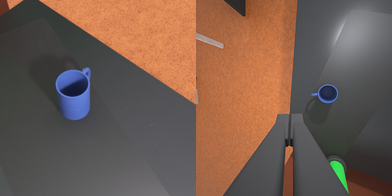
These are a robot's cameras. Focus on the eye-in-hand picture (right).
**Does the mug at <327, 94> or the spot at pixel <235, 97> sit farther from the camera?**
The spot at pixel <235, 97>

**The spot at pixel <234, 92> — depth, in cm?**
Roughly 171.4 centimetres

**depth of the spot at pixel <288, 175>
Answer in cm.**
Roughly 50.6 centimetres

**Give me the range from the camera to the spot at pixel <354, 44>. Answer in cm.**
Roughly 34.6 centimetres

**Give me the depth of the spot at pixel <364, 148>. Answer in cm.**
Roughly 37.5 centimetres

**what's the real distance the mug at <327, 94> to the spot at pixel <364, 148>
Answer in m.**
Roughly 0.291 metres

